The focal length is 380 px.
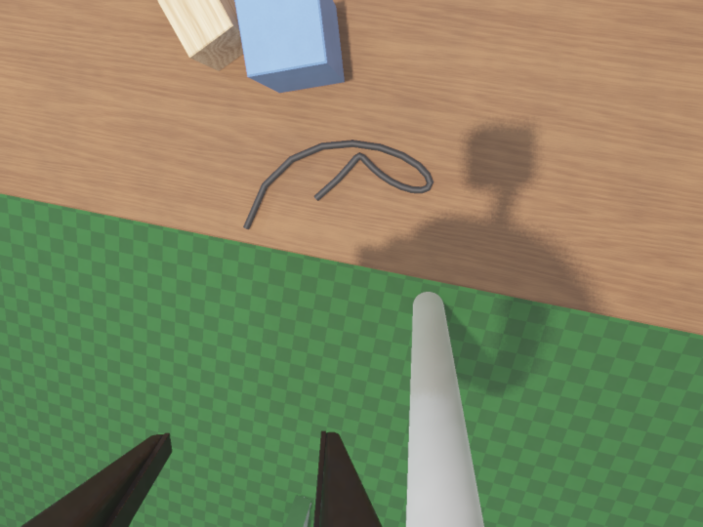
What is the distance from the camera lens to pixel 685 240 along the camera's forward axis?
11.90 inches

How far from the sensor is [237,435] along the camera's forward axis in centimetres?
139.9

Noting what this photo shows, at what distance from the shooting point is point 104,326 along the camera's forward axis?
54.08 inches

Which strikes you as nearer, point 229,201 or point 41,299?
point 229,201

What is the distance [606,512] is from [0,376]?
2254 mm

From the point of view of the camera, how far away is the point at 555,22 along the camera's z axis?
0.281m

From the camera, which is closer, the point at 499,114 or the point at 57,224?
the point at 499,114

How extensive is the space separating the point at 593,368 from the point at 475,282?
1.027 m

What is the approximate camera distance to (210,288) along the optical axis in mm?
1264

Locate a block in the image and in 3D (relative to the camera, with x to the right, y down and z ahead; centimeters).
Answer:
(290, 43), at (-4.0, -14.5, 25.3)

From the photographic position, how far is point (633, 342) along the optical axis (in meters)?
1.084

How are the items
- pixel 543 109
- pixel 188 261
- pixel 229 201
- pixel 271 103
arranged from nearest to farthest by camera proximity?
pixel 543 109 → pixel 271 103 → pixel 229 201 → pixel 188 261

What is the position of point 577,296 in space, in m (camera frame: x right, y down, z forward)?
(0.192, 0.028, 0.327)

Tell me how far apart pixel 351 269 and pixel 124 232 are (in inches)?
30.01

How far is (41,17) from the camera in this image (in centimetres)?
34.2

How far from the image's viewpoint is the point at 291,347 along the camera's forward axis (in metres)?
1.270

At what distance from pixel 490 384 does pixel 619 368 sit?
360 mm

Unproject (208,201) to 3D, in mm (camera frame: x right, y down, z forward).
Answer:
(-134, -58, 360)
